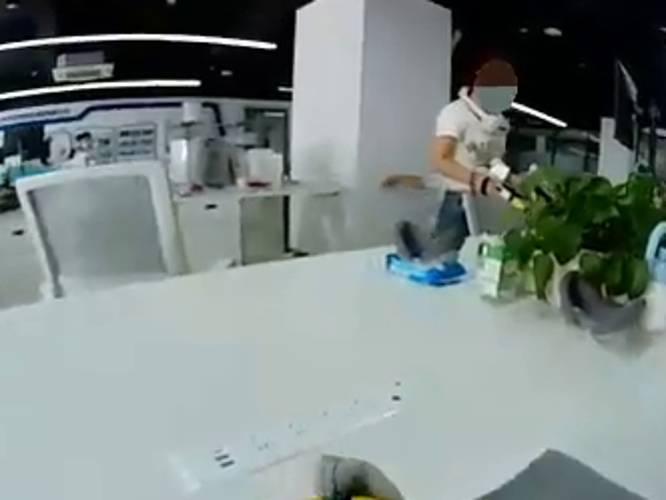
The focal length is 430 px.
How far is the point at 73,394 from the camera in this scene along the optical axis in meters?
0.41

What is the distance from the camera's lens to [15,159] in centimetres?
429.6

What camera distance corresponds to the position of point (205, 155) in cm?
330.1

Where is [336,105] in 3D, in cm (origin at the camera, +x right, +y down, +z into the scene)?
(1.5, -123.7, 349.5)

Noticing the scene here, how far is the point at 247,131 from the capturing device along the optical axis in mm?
6772

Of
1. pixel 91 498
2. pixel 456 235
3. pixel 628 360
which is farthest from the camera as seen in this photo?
pixel 456 235

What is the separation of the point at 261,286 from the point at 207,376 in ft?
1.18

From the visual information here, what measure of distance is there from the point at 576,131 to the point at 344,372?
660.2cm

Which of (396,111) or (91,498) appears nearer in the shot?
(91,498)

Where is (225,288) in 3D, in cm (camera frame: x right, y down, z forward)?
(-21.1, 7.1, 81.4)

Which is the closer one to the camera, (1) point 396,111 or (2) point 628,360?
(2) point 628,360

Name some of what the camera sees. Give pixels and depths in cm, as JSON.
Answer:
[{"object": "power strip", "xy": [289, 430], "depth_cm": 38.2}, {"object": "potted plant", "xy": [590, 229], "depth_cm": 65.1}, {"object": "table", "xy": [89, 420], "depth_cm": 36.9}]

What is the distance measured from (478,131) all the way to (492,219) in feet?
1.34

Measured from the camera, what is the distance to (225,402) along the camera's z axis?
425mm

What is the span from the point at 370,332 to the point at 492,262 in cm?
30.4

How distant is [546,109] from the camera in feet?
17.62

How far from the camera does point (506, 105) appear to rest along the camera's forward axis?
5.291 ft

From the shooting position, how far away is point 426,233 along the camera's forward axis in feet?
3.11
